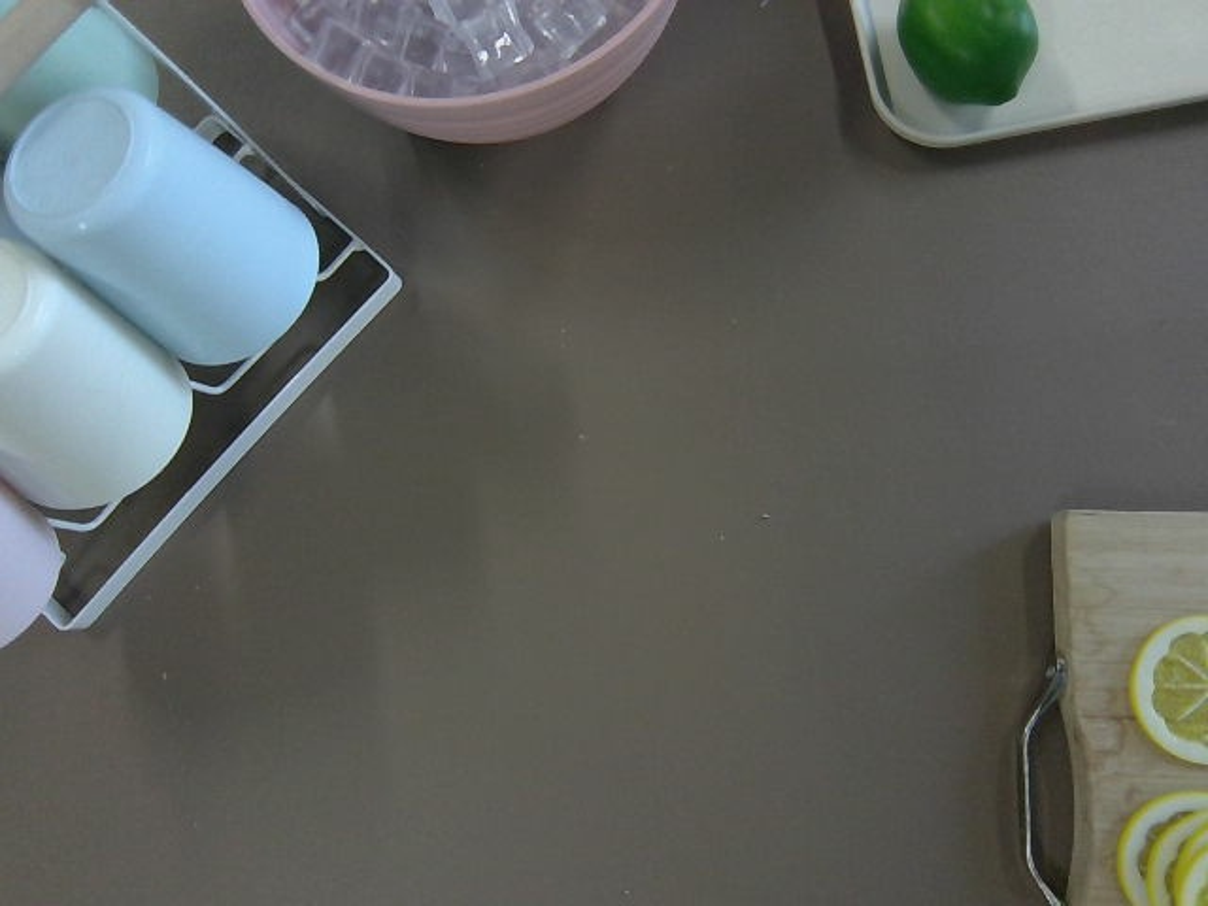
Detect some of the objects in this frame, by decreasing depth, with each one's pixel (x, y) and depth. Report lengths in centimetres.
- white wire rack: [104, 548]; 41.9 cm
- white tray: [1097, 59]; 41.1 cm
- green lime: [963, 51]; 37.9 cm
- clear ice cube: [423, 42]; 37.4 cm
- wooden cutting board: [1118, 576]; 36.3 cm
- pink bowl: [544, 104]; 35.4 cm
- lemon slice: [1169, 671]; 35.3 cm
- lemon slice: [1139, 835]; 34.4 cm
- lemon slice: [1173, 838]; 34.0 cm
- pink cup: [31, 557]; 32.2 cm
- white cup: [91, 408]; 29.5 cm
- blue cup: [168, 229]; 27.9 cm

